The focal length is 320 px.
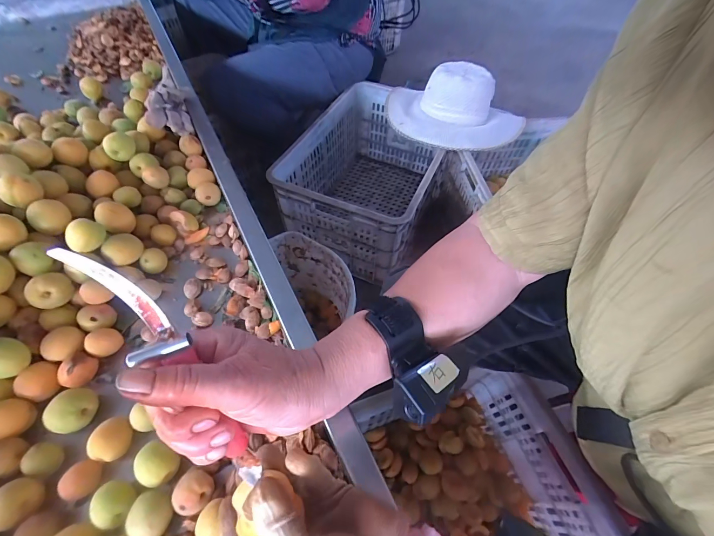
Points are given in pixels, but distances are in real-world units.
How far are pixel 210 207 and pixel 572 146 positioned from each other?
496 mm

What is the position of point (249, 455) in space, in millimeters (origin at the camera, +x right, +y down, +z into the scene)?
(-79, 137, 234)

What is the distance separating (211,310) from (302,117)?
81.2 centimetres

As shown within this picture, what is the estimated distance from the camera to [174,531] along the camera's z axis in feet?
1.009

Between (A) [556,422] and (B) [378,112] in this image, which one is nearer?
(A) [556,422]

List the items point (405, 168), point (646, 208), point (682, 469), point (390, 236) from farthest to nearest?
point (405, 168), point (390, 236), point (682, 469), point (646, 208)

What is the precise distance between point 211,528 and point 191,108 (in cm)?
67.0

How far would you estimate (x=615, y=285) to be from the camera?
19.9 cm

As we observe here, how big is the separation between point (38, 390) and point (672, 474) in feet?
1.835

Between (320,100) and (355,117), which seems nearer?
(320,100)

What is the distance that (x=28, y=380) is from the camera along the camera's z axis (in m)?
0.343

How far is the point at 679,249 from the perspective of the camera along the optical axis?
0.168 m

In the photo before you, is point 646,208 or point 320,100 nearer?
point 646,208

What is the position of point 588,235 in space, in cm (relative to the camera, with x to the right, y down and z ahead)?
(15.9, -2.2, 22.1)

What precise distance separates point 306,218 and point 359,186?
15.51 inches

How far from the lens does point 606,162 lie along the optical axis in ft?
0.622

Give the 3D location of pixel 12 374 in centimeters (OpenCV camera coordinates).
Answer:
(-36.2, 11.2, 33.8)

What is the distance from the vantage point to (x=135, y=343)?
39.9cm

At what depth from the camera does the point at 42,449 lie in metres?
0.318

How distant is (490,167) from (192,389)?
3.505 ft

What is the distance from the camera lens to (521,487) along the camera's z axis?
588mm

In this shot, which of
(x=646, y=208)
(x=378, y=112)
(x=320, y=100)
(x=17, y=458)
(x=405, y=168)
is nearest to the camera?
(x=646, y=208)

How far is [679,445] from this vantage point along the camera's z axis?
0.642ft
